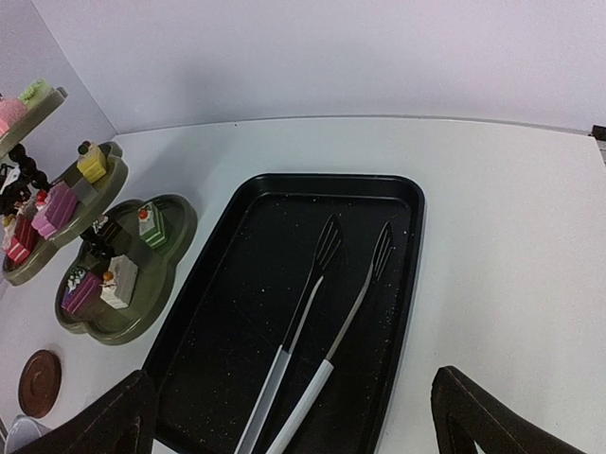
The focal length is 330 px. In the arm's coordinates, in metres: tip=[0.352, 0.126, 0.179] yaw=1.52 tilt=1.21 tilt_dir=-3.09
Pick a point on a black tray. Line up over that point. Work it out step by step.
Black tray: at (211, 355)
Spot straight below the gripper: (359, 436)
Error right in the image ~ -0.144 m
Error up in the image ~ 0.089 m
Image right, in the arm's axes = (cos(yaw), sin(yaw)) = (cos(1.52), sin(1.52)) = (0.051, 0.999)
Image up, in the arm's axes = (-sin(yaw), cos(yaw)) = (-0.999, 0.051)
Move = error right * image right + error up * image up = -0.144 * (0.051, 0.999) + 0.089 * (-0.999, 0.051) = (-0.096, -0.139) m
New position = tip + move = (0.352, 0.126) + (-0.096, -0.139) = (0.256, -0.013) m
Length of the move = sqrt((-0.096)**2 + (-0.139)**2) = 0.169 m
Lined up already (within 0.02 m)? 0.169 >= 0.02, so no
